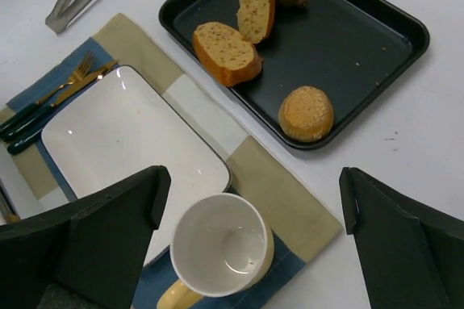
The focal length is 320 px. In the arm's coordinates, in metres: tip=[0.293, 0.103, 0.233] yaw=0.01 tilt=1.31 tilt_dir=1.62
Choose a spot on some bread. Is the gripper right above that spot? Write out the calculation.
Bread: pixel (255, 14)
Where the gripper would land: (287, 234)
Error right in the picture ≈ -0.035 m
Error up in the picture ≈ 0.286 m
Picture right, in the arm's axes = (cos(yaw), sin(yaw)) = (cos(0.01), sin(0.01)) = (1.000, 0.010)
Picture up, in the arm's axes = (-sin(yaw), cos(yaw)) = (-0.010, 1.000)
Move = error right × picture right + error up × picture up = -0.035 × (1.000, 0.010) + 0.286 × (-0.010, 1.000) = (-0.038, 0.286) m
New position = tip + move = (0.293, 0.103) + (-0.038, 0.286) = (0.255, 0.389) m
Length of the move = √((-0.038)² + 0.286²) = 0.289 m
Lined up (within 0.02 m)? 0.289 ≥ 0.02, so no
